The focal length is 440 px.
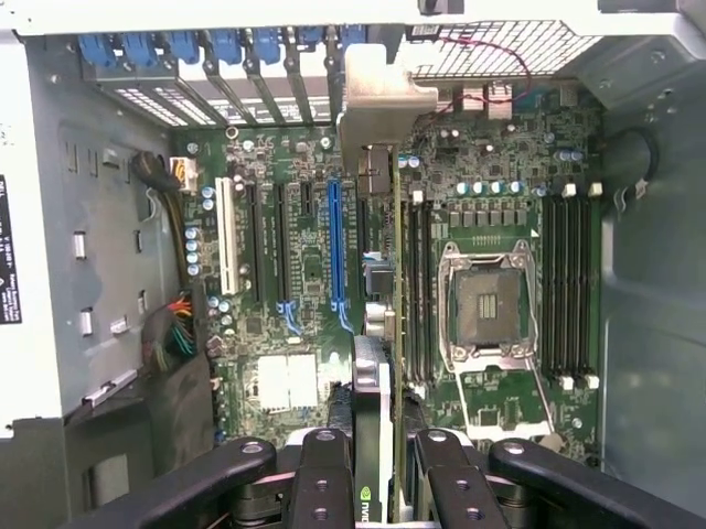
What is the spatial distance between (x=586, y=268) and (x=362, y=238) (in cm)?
17.7

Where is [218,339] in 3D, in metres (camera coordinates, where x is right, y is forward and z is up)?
(-0.103, 0.336, -0.055)

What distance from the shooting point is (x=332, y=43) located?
0.705ft

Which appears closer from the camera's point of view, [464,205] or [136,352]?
[136,352]

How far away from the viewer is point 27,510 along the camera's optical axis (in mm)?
195

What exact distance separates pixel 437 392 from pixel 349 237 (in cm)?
14.2

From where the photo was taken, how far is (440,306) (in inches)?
13.33

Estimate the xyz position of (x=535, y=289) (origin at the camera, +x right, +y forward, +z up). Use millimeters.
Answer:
(144, 340, -15)

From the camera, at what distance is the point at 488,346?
34.1cm

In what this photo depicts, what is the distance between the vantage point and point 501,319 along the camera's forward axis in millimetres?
339

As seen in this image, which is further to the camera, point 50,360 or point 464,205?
point 464,205

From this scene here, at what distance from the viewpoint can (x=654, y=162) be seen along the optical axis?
27.7 cm

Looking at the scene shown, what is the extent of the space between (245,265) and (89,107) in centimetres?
14.4

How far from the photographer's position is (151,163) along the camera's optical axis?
0.881 ft

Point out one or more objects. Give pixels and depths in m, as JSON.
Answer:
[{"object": "gpu", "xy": [375, 369], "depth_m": 0.135}, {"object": "empty CPU socket", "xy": [485, 302], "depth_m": 0.338}]

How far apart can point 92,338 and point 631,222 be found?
0.350 meters

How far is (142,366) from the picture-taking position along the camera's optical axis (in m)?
0.268

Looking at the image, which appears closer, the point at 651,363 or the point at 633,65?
the point at 633,65
